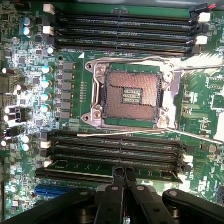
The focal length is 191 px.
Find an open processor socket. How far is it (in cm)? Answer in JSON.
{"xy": [130, 96], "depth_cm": 20.2}
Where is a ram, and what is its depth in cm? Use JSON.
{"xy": [81, 170], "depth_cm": 18.8}
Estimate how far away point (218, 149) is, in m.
0.202
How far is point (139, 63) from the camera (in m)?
0.198
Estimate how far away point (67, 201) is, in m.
0.093
